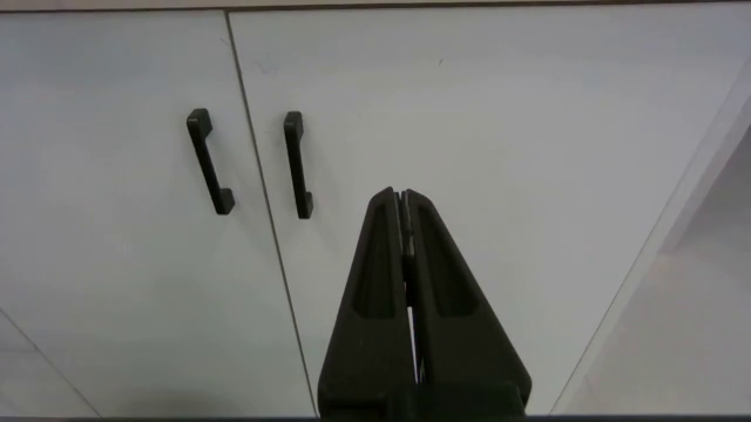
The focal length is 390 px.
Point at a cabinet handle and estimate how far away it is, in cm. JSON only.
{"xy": [200, 121], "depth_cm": 30.7}
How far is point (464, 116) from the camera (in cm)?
32.6
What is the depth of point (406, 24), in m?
0.279
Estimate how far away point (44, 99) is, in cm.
32.6
